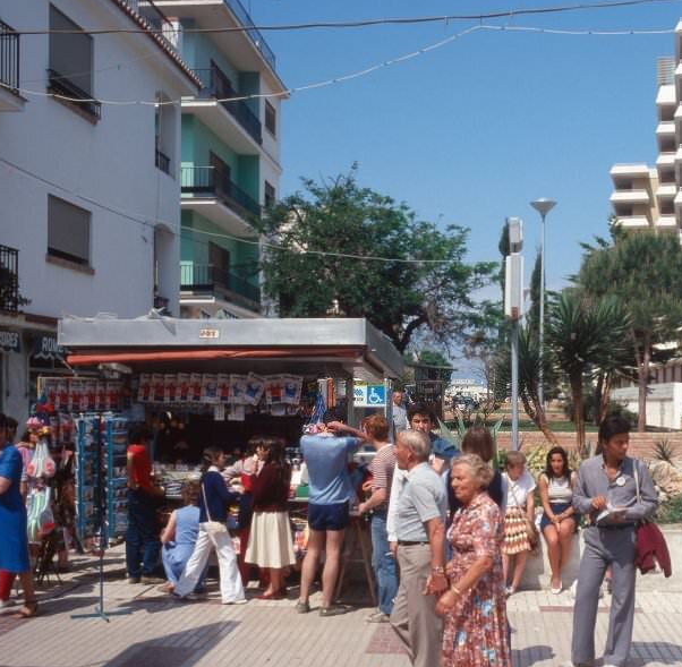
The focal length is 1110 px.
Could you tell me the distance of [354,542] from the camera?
35.4 ft

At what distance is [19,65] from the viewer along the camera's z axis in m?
21.1

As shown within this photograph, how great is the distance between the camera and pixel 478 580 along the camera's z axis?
6.02m

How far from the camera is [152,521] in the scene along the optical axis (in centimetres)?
1119

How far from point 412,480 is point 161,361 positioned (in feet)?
20.9

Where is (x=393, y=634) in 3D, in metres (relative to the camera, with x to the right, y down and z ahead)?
(0.43, 2.45, 8.86)

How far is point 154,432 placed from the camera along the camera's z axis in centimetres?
1345

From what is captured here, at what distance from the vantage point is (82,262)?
23878 mm

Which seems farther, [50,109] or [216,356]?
[50,109]

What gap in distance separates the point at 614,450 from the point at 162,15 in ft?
89.2

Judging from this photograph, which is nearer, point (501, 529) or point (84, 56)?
point (501, 529)

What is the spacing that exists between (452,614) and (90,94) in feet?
66.0

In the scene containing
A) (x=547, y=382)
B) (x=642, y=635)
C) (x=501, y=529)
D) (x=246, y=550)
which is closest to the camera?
(x=501, y=529)

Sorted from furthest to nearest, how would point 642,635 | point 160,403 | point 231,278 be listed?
point 231,278, point 160,403, point 642,635

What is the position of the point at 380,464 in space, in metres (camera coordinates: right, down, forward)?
(0.33, 1.12, 9.35)

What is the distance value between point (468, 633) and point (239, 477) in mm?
5579

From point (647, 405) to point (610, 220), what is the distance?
2075cm

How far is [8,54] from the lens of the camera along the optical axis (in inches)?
806

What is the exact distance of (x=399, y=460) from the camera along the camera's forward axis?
7106 mm

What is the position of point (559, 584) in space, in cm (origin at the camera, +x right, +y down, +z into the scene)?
(214, 247, 1065)

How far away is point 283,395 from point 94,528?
3093 mm

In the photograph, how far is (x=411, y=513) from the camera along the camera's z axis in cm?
689

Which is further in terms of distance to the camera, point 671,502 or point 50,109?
point 50,109
